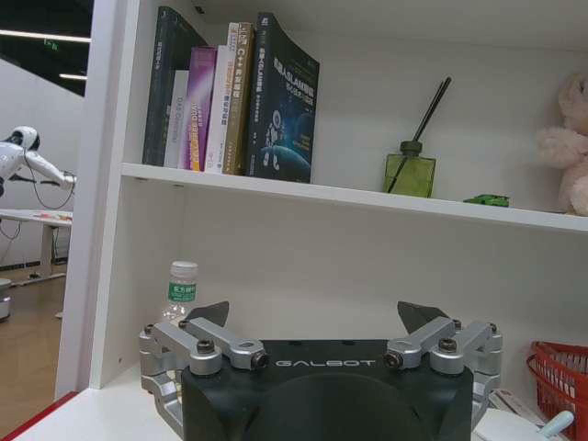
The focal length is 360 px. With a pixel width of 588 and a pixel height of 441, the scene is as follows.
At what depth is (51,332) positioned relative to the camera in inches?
95.23

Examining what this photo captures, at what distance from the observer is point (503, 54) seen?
663 millimetres

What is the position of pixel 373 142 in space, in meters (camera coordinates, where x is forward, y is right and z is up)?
(0.696, 0.151, 0.160)

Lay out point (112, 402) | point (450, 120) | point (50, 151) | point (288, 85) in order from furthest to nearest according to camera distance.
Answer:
point (50, 151)
point (450, 120)
point (288, 85)
point (112, 402)

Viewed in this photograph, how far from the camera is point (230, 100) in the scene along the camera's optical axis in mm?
539

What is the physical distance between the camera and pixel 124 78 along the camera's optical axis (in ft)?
1.68

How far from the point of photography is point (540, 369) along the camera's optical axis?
0.61 meters

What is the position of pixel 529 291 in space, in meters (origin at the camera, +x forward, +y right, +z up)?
(0.676, 0.442, -0.124)

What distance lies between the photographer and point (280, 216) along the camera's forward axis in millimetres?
724

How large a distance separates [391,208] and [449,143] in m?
0.30

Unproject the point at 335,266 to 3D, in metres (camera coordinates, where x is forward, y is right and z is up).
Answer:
(0.716, 0.081, -0.081)

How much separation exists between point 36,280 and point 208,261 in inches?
143.24

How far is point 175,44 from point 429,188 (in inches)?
19.33

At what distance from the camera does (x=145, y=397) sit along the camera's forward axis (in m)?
0.52

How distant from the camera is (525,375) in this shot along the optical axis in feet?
2.22

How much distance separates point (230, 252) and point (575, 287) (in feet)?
2.17

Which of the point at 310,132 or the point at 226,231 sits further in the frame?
the point at 226,231

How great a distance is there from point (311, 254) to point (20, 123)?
3856mm

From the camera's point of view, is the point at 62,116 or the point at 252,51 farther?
the point at 62,116

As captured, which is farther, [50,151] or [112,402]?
[50,151]

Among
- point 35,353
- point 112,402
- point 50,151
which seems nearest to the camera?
point 112,402

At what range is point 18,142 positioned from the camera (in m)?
2.62

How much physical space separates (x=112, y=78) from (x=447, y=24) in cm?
66.6
